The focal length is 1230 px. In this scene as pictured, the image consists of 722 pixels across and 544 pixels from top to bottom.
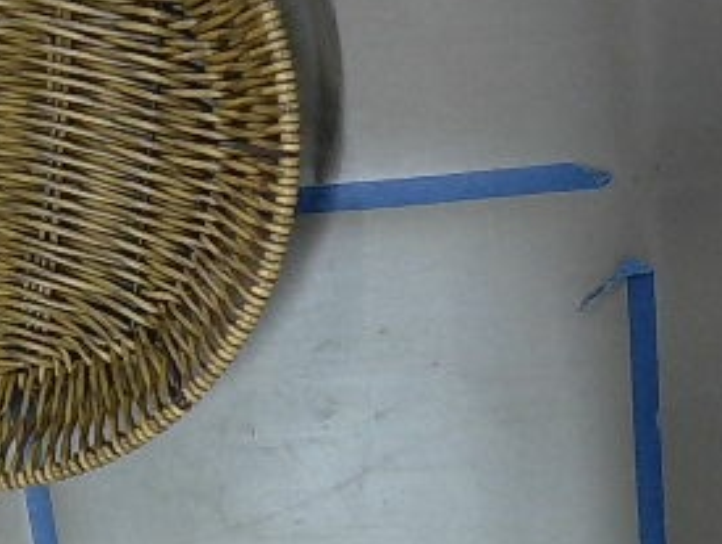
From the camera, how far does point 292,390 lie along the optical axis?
46.3cm

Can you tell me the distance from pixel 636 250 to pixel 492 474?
9.9 cm

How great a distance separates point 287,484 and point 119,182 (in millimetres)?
128

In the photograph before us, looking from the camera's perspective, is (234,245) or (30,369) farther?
(30,369)

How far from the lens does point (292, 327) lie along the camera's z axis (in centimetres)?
45.9

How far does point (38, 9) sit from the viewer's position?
1.474 feet

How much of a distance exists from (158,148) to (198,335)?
0.068 metres

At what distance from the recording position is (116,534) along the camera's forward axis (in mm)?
483

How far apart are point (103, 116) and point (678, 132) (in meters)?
0.202

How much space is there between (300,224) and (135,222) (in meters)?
0.059

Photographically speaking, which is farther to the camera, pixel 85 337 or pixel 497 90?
pixel 85 337

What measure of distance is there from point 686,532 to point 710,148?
5.62 inches

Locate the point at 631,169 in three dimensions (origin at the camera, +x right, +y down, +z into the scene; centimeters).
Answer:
(9.5, -3.6, 43.2)

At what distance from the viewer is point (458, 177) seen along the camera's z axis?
0.442m

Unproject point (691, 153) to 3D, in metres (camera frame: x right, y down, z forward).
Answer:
(0.116, -0.041, 0.428)

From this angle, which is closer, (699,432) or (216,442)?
(699,432)

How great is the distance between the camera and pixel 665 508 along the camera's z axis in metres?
0.449

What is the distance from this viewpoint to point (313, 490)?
468 millimetres

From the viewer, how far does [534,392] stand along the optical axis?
44.9cm

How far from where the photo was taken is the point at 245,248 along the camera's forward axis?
1.411ft

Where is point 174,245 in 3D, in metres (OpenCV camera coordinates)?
(-0.067, -0.009, 0.456)
